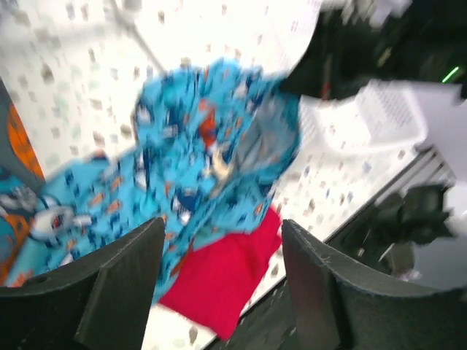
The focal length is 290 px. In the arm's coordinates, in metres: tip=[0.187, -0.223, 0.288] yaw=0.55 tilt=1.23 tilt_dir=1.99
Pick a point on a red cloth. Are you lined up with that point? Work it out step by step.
Red cloth: pixel (220, 277)
Spot straight below the gripper: (169, 256)
Gap right in the picture ≈ 0.083 m
Gap up in the picture ≈ -0.020 m
Picture right, in the arm's axes = (cos(yaw), sin(yaw)) = (cos(0.55), sin(0.55)) = (0.853, 0.523)
Picture up, in the arm's axes = (-sin(yaw), cos(yaw)) = (-0.523, 0.853)
Move = gap right × picture right + gap up × picture up = 0.083 × (0.853, 0.523) + (-0.020) × (-0.523, 0.853) = (0.081, 0.026) m
New position = tip + move = (0.187, -0.223) + (0.081, 0.026) = (0.268, -0.197) m
Distance to move = √(0.081² + 0.026²) = 0.085 m
Lined up (within 0.02 m)? 0.085 ≥ 0.02, so no
